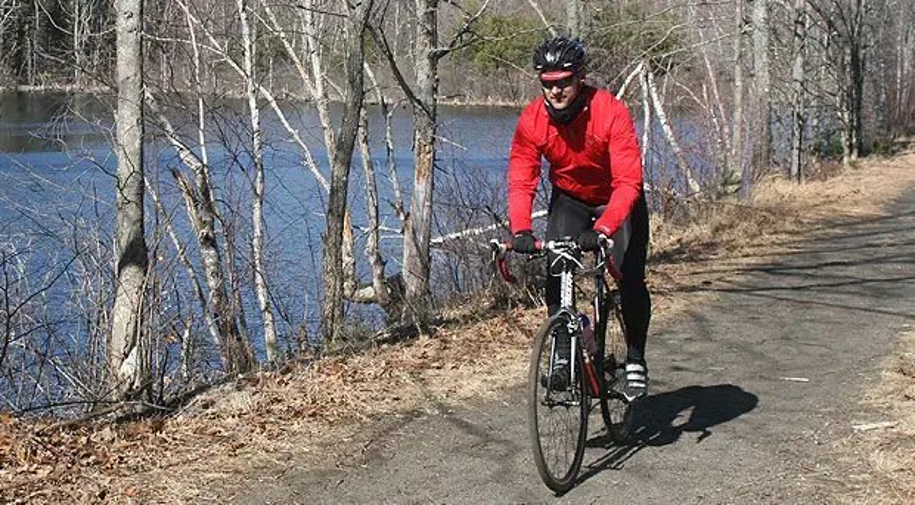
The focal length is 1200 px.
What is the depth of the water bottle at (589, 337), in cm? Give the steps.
Endpoints: (583, 314), (593, 354)
True size ≈ 20.2 cm
Size in the image = sqrt((593 - 583)^2 + (354 - 314)^2) = 41 px
Distance = focal length * true size / size in the image = 1200 * 20.2 / 41 = 591.2 cm
